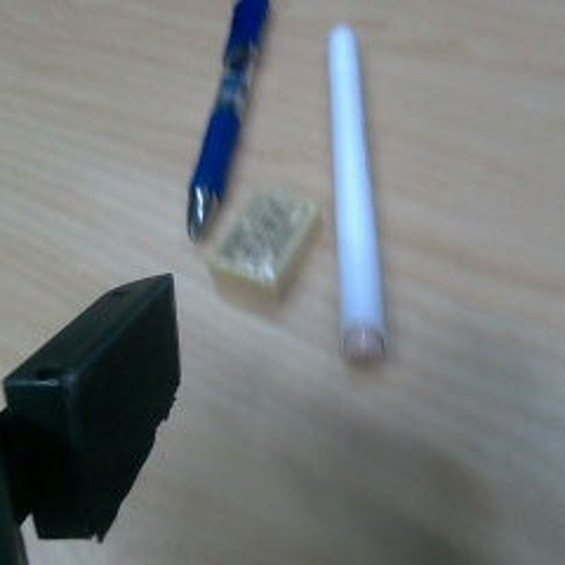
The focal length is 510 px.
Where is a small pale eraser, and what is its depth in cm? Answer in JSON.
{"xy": [264, 238], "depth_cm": 15.4}
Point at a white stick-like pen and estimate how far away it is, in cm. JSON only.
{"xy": [356, 187], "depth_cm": 16.7}
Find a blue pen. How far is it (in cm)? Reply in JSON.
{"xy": [229, 111], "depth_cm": 18.7}
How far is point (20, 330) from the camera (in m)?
0.150
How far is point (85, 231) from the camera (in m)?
0.170
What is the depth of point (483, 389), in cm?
13.8
